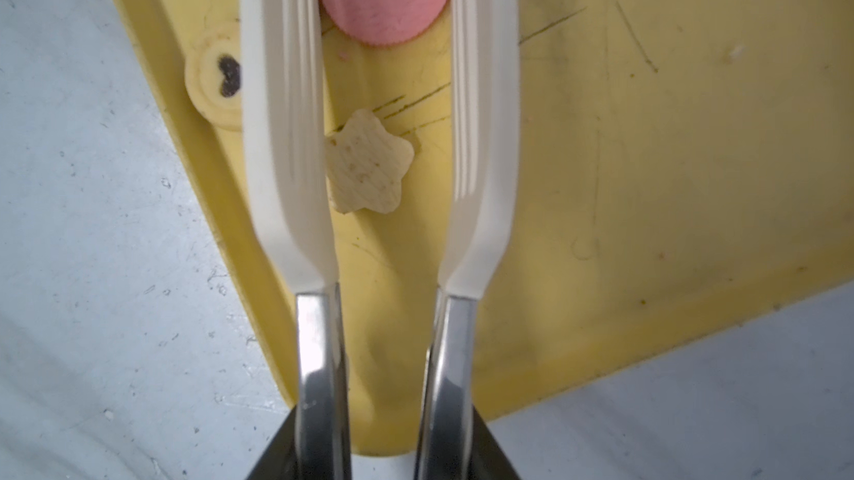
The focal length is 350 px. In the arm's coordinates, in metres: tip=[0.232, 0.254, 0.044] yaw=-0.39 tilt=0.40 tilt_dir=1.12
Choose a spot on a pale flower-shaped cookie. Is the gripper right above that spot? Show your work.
Pale flower-shaped cookie: pixel (367, 156)
Going straight down, the gripper lands at: (383, 370)
Gap right in the picture ≈ -0.006 m
Gap up in the picture ≈ 0.069 m
Picture right, in the arm's axes = (cos(yaw), sin(yaw)) = (cos(-0.39), sin(-0.39)) = (0.925, -0.380)
Picture up, in the arm's axes = (-sin(yaw), cos(yaw)) = (0.380, 0.925)
Move = gap right × picture right + gap up × picture up = -0.006 × (0.925, -0.380) + 0.069 × (0.380, 0.925) = (0.021, 0.066) m
Target = tip + move = (0.232, 0.254) + (0.021, 0.066) = (0.253, 0.320) m
Length of the move = √(0.021² + 0.066²) = 0.069 m
Lined up (within 0.02 m)? 0.069 ≥ 0.02, so no
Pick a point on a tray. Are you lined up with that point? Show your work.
Tray: pixel (703, 203)
Going straight down, the gripper lands at: (383, 370)
Gap right in the picture ≈ 0.107 m
Gap up in the picture ≈ 0.056 m
Picture right, in the arm's axes = (cos(yaw), sin(yaw)) = (cos(-0.39), sin(-0.39)) = (0.925, -0.380)
Picture up, in the arm's axes = (-sin(yaw), cos(yaw)) = (0.380, 0.925)
Move = gap right × picture right + gap up × picture up = 0.107 × (0.925, -0.380) + 0.056 × (0.380, 0.925) = (0.120, 0.011) m
Target = tip + move = (0.232, 0.254) + (0.120, 0.011) = (0.352, 0.265) m
Length of the move = √(0.120² + 0.011²) = 0.121 m
Lined up (within 0.02 m)? 0.121 ≥ 0.02, so no
